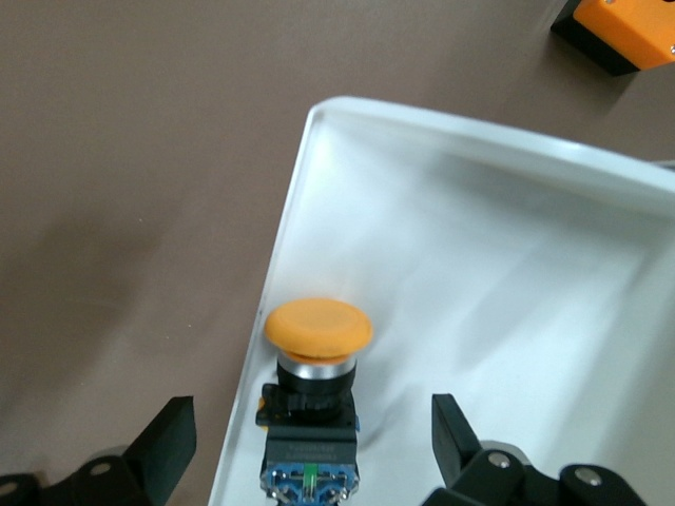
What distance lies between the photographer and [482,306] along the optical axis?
0.792 ft

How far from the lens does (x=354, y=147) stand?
221mm

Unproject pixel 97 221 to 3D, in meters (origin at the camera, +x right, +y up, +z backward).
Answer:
(-0.218, 0.029, -0.364)

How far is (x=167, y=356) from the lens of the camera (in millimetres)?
398

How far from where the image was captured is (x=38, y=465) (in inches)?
16.54

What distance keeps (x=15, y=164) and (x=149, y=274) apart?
144mm

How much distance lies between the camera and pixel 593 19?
0.982 ft

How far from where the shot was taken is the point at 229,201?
367 millimetres

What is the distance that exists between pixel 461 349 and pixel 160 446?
0.587 ft

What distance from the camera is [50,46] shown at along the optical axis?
33.0cm

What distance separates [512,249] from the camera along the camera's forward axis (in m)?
0.232

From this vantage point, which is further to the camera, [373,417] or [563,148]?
[373,417]

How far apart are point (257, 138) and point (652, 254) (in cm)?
29.6

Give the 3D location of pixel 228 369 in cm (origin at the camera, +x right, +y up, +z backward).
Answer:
(-11.1, -11.4, -40.6)

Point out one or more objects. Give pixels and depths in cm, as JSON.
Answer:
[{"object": "button", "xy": [317, 364], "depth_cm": 20.9}]

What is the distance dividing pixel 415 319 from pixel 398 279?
2.7 cm

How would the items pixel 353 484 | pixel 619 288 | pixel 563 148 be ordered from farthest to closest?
1. pixel 619 288
2. pixel 353 484
3. pixel 563 148
